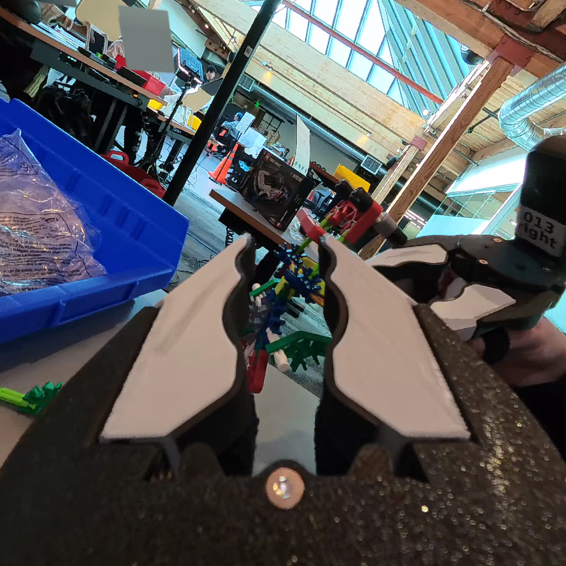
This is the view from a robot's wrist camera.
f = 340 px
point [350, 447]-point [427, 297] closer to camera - Point [350, 447]
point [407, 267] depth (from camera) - 24.8 cm
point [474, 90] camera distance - 329.4 cm
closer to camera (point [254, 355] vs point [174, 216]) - Point [254, 355]
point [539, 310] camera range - 20.6 cm
